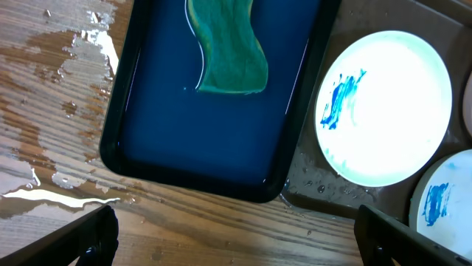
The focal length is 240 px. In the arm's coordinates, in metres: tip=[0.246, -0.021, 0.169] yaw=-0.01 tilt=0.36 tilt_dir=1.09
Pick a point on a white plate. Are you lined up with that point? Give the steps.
White plate: pixel (380, 132)
Spot straight below the gripper: (208, 141)
Gap right in the picture ≈ 0.221 m
Gap up in the picture ≈ 0.006 m
Picture right, in the arm's axes = (cos(yaw), sin(yaw)) = (cos(-0.01), sin(-0.01)) = (1.000, -0.010)
Picture up, in the arm's axes = (-sin(yaw), cos(yaw)) = (0.010, 1.000)
Move = gap right · picture right + gap up · picture up = 0.221 · (1.000, -0.010) + 0.006 · (0.010, 1.000) = (0.221, 0.004) m
Target = tip + move = (0.246, -0.021) + (0.221, 0.004) = (0.467, -0.017) m
Distance to move = √(0.221² + 0.004²) = 0.221 m
Lined up (within 0.02 m)? 0.221 ≥ 0.02, so no
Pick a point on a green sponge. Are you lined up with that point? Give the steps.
Green sponge: pixel (234, 62)
Spot straight below the gripper: (208, 141)
Gap right in the picture ≈ 0.024 m
Gap up in the picture ≈ 0.083 m
Picture right, in the arm's axes = (cos(yaw), sin(yaw)) = (cos(-0.01), sin(-0.01)) = (1.000, -0.010)
Picture up, in the arm's axes = (-sin(yaw), cos(yaw)) = (0.010, 1.000)
Move = gap right · picture right + gap up · picture up = 0.024 · (1.000, -0.010) + 0.083 · (0.010, 1.000) = (0.025, 0.083) m
Target = tip + move = (0.246, -0.021) + (0.025, 0.083) = (0.271, 0.062) m
Distance to move = √(0.025² + 0.083²) = 0.087 m
Lined up (within 0.02 m)? 0.087 ≥ 0.02, so no
